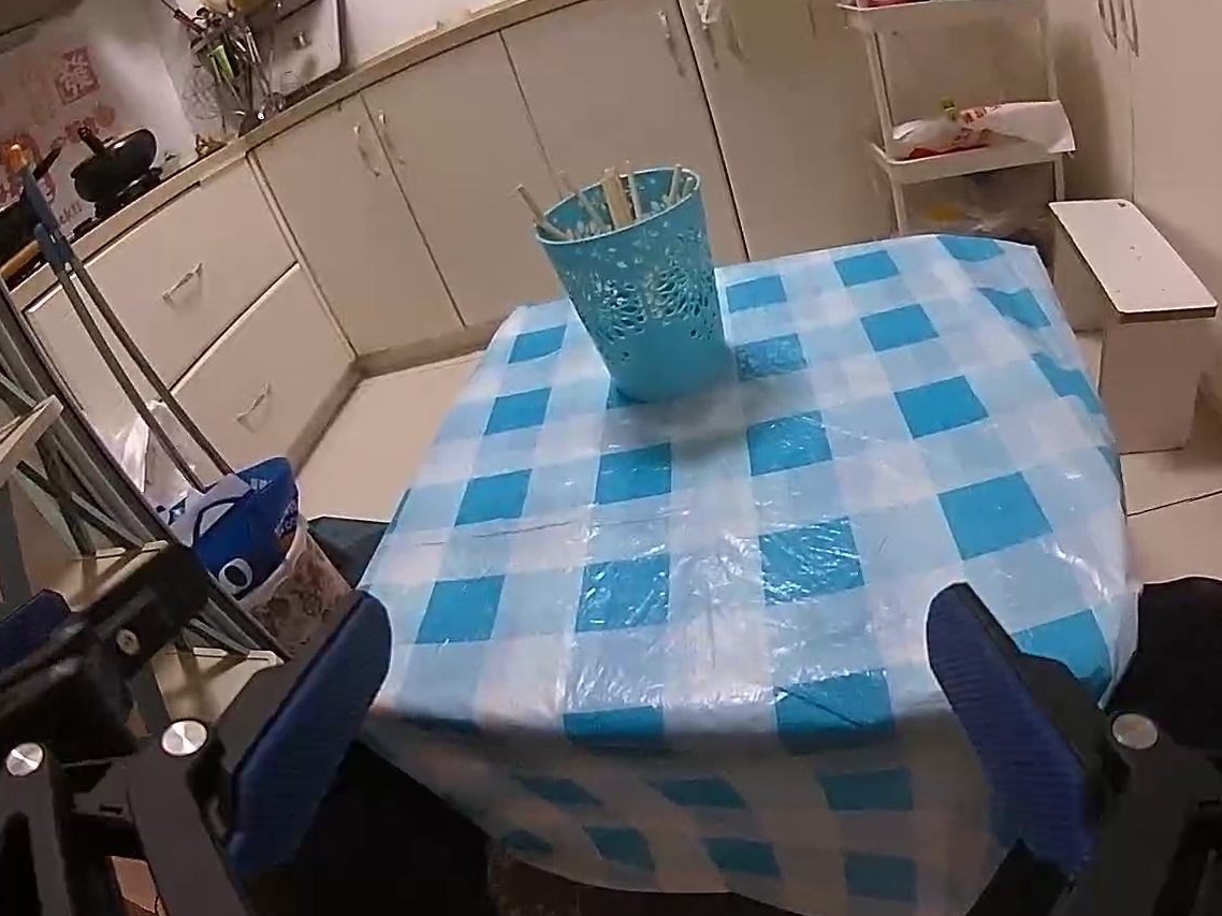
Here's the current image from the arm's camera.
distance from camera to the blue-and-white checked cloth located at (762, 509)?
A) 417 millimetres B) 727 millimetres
A
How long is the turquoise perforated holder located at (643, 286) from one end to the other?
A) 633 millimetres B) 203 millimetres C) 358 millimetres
B
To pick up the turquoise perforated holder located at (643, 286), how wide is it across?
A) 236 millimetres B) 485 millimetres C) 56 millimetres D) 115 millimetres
D
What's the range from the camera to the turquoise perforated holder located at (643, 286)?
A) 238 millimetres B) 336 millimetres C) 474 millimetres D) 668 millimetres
C
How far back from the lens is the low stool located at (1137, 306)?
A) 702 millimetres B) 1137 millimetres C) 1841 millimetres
A
